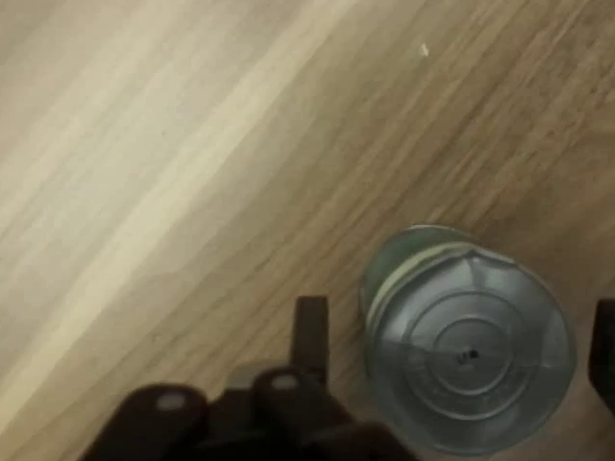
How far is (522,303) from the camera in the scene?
14.7 centimetres

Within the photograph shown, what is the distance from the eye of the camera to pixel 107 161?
0.704 feet

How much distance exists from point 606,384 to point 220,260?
0.115 metres

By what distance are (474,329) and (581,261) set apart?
0.078 m

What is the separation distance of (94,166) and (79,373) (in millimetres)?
65

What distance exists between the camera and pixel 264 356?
0.218 meters

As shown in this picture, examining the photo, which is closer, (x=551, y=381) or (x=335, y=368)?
(x=551, y=381)

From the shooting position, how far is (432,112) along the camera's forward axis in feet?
0.680

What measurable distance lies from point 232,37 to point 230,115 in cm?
2.3

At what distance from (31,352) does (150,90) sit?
0.090 meters

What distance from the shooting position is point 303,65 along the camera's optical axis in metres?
0.208

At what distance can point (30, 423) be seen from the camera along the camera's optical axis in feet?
0.740

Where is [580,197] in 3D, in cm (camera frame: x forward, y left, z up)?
(20.7, -8.2, 1.0)

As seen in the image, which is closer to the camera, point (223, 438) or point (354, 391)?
point (223, 438)

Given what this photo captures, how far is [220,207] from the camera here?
214 millimetres

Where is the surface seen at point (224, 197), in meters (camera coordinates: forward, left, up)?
(0.214, 0.025, 0.010)

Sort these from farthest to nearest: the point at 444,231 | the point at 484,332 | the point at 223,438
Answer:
1. the point at 444,231
2. the point at 484,332
3. the point at 223,438

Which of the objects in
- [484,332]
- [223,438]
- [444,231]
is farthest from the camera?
[444,231]

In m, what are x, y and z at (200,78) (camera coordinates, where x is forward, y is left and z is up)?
(0.210, 0.032, 0.045)

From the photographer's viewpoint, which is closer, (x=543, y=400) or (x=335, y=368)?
(x=543, y=400)

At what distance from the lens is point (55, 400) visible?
224mm

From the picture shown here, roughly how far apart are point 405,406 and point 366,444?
57 millimetres

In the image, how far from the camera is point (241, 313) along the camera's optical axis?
217 mm
